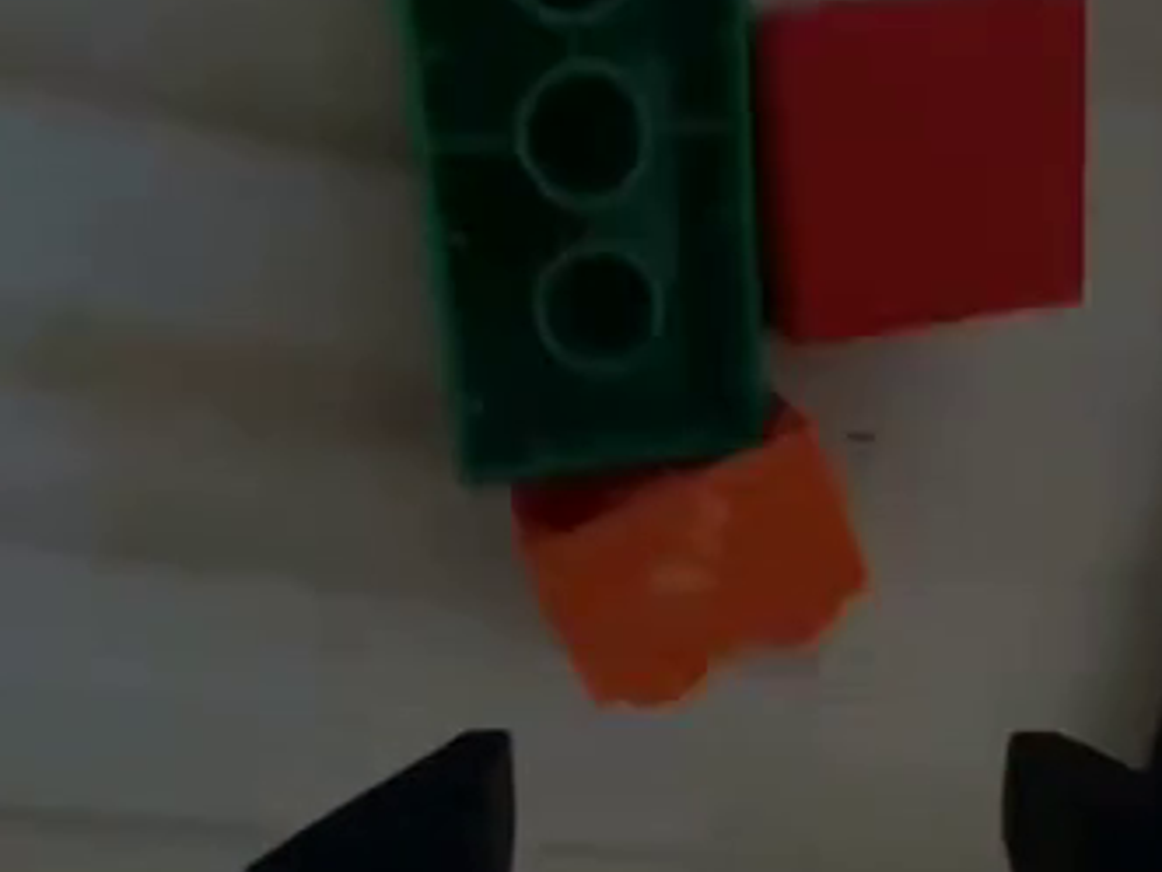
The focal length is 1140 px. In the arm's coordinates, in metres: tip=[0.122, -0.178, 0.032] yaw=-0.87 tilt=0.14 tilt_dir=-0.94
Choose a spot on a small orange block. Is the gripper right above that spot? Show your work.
Small orange block: at (694, 562)
Where the gripper would land: (695, 596)
Gap right in the picture ≈ -0.006 m
Gap up in the picture ≈ 0.017 m
Picture right, in the arm's axes = (cos(yaw), sin(yaw)) = (cos(-0.87), sin(-0.87)) = (0.645, -0.764)
Picture up, in the arm's axes = (-sin(yaw), cos(yaw)) = (0.764, 0.645)
Move = gap right × picture right + gap up × picture up = -0.006 × (0.645, -0.764) + 0.017 × (0.764, 0.645) = (0.009, 0.016) m
Goal = tip + move = (0.122, -0.178) + (0.009, 0.016) = (0.131, -0.162) m
Length of the move = √(0.009² + 0.016²) = 0.018 m
Lined up (within 0.02 m)? 0.018 < 0.02, so yes
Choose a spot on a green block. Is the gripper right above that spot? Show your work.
Green block: at (575, 36)
Where the gripper would land: (695, 596)
Gap right in the picture ≈ -0.015 m
Gap up in the picture ≈ 0.065 m
Picture right, in the arm's axes = (cos(yaw), sin(yaw)) = (cos(-0.87), sin(-0.87)) = (0.645, -0.764)
Picture up, in the arm's axes = (-sin(yaw), cos(yaw)) = (0.764, 0.645)
Move = gap right × picture right + gap up × picture up = -0.015 × (0.645, -0.764) + 0.065 × (0.764, 0.645) = (0.040, 0.053) m
Goal = tip + move = (0.122, -0.178) + (0.040, 0.053) = (0.162, -0.125) m
Length of the move = √(0.040² + 0.053²) = 0.066 m
Lined up (within 0.02 m)? 0.066 ≥ 0.02, so no
